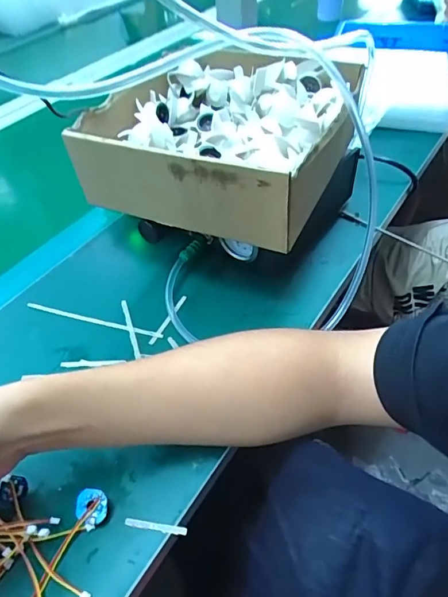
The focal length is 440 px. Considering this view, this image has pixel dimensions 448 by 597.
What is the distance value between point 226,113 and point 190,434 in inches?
11.72

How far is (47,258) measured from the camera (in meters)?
0.42

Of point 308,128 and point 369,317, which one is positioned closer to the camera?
point 308,128

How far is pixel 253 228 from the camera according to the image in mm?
331

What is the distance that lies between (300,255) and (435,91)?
1.816 ft

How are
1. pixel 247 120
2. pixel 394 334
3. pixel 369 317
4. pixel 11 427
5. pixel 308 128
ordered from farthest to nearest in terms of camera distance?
1. pixel 369 317
2. pixel 247 120
3. pixel 308 128
4. pixel 394 334
5. pixel 11 427

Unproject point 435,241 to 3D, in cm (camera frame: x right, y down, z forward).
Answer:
(32.1, -8.6, 67.7)

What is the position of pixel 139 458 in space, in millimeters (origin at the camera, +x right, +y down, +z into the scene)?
(-57, 108, 299)

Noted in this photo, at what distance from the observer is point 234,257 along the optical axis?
41.1cm

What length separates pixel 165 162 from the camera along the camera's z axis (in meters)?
0.32

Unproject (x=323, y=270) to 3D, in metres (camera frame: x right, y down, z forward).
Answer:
(0.093, -0.027, 0.416)

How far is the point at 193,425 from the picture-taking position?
273mm

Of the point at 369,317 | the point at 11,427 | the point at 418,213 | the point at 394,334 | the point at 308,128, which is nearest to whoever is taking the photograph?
the point at 11,427

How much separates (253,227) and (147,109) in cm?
17.5

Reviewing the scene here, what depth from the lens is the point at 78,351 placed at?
1.192 ft

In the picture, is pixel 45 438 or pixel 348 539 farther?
pixel 348 539

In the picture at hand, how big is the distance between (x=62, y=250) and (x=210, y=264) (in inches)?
5.74

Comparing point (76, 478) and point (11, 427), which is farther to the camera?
point (76, 478)

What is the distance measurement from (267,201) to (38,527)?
0.25 meters

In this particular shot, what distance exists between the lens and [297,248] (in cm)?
42.3

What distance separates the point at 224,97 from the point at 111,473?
1.147ft

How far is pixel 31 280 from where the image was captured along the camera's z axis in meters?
0.41

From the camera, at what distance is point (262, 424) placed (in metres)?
0.28
